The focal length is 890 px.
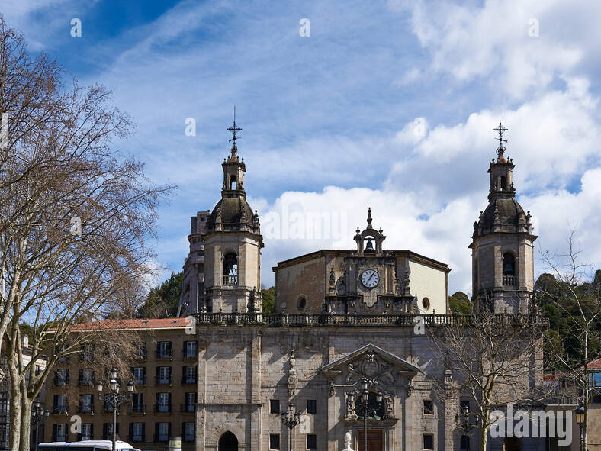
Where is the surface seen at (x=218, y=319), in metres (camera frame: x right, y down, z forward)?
(-5.86, 6.71, 63.28)

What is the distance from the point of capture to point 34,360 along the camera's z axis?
41.0 m

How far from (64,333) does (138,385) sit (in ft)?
113

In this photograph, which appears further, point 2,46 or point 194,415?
point 194,415

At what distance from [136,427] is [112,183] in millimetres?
47753

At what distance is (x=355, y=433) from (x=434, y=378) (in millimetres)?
6744

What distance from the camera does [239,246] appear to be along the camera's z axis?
64959 mm

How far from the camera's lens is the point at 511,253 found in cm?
6344

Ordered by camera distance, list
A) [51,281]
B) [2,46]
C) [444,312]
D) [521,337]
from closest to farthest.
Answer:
[2,46] < [51,281] < [521,337] < [444,312]

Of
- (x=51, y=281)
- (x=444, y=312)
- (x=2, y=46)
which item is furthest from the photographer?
(x=444, y=312)

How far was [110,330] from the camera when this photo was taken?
45.2 meters

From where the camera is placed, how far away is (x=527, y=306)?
202 ft

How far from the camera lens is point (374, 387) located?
61.3 meters

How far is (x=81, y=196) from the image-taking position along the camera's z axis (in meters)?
31.4

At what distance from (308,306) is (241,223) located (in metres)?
10.1

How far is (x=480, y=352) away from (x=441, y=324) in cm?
2216

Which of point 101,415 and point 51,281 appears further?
point 101,415

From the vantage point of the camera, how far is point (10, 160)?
1127 inches

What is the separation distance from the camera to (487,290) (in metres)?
62.8

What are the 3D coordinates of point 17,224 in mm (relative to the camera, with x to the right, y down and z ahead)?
(-9317, -19, 29349)

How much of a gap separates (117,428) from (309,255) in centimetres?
2322

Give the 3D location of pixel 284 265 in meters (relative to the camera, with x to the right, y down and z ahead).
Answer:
(-1.38, 3.41, 74.68)
